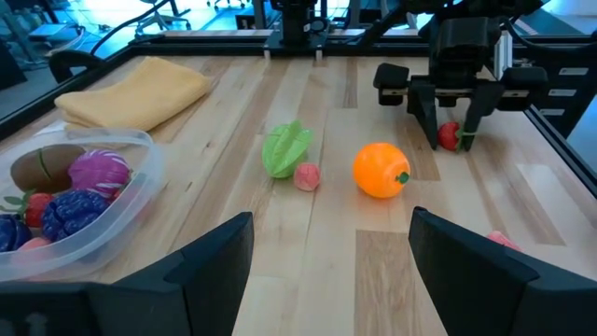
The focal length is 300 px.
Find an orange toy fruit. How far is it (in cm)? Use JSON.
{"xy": [380, 167], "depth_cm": 28.8}
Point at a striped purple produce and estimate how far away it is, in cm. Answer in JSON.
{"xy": [98, 172], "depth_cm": 28.8}
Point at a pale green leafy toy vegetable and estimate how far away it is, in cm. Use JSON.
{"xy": [289, 139], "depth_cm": 33.8}
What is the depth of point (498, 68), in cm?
51.9
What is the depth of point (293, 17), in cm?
59.5
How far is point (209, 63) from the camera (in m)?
0.64
